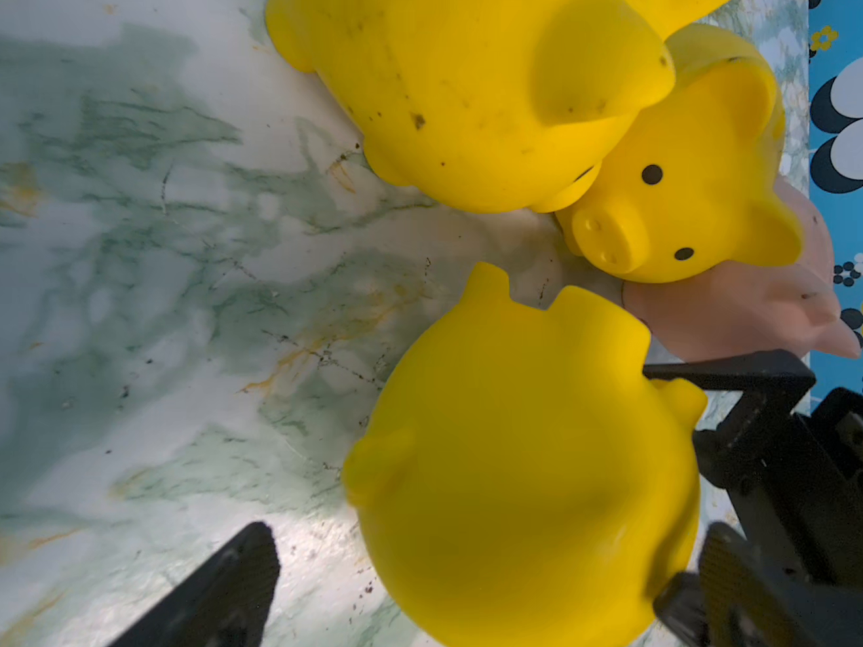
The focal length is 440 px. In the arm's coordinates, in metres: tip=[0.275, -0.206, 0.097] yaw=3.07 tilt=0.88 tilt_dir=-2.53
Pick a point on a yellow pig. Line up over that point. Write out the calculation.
Yellow pig: at (521, 474)
Spot straight below the gripper: (414, 510)
Error right in the image ≈ 0.018 m
Error up in the image ≈ 0.009 m
Image right, in the arm's axes = (cos(yaw), sin(yaw)) = (cos(3.07), sin(3.07)) = (-0.997, 0.072)
Image up, in the arm's axes = (-sin(yaw), cos(yaw)) = (-0.072, -0.997)
Move = error right · image right + error up · image up = 0.018 · (-0.997, 0.072) + 0.009 · (-0.072, -0.997) = (-0.019, -0.008) m
Target = tip + move = (0.275, -0.206) + (-0.019, -0.008) = (0.256, -0.214) m
Distance to move = √((-0.019)² + (-0.008)²) = 0.021 m
Lined up before moving (within 0.02 m)? 0.021 ≥ 0.02, so no
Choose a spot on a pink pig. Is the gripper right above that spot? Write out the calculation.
Pink pig: at (736, 310)
Spot straight below the gripper: (414, 510)
Error right in the image ≈ 0.189 m
Error up in the image ≈ 0.050 m
Image right, in the arm's axes = (cos(yaw), sin(yaw)) = (cos(3.07), sin(3.07)) = (-0.997, 0.072)
Image up, in the arm's axes = (-sin(yaw), cos(yaw)) = (-0.072, -0.997)
Move = error right · image right + error up · image up = 0.189 · (-0.997, 0.072) + 0.050 · (-0.072, -0.997) = (-0.192, -0.036) m
Target = tip + move = (0.275, -0.206) + (-0.192, -0.036) = (0.083, -0.242) m
Distance to move = √((-0.192)² + (-0.036)²) = 0.195 m
Lined up (within 0.02 m)? 0.195 ≥ 0.02, so no
